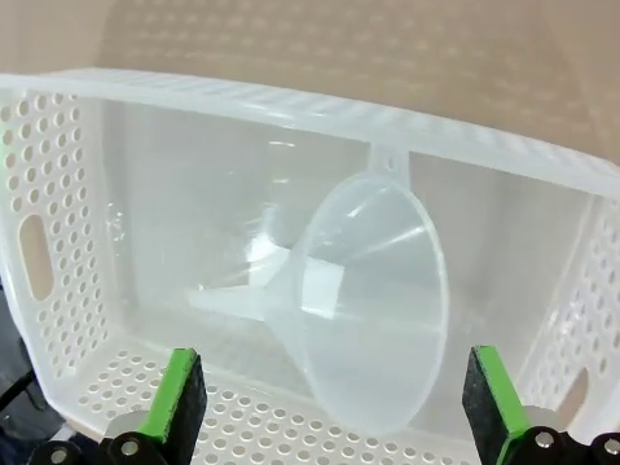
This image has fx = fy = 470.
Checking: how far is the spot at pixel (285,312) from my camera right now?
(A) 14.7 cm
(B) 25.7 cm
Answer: B
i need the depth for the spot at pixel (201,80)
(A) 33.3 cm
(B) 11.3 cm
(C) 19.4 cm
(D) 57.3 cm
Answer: C
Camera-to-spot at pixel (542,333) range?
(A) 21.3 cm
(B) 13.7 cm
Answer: A
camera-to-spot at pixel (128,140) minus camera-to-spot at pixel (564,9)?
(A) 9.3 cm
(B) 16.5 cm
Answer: A
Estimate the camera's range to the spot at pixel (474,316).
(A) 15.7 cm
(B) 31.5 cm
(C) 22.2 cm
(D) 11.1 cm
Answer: C
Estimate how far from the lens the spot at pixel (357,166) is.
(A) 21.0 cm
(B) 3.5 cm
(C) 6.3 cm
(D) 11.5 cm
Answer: A
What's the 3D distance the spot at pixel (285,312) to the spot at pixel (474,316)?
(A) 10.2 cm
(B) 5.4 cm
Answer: A
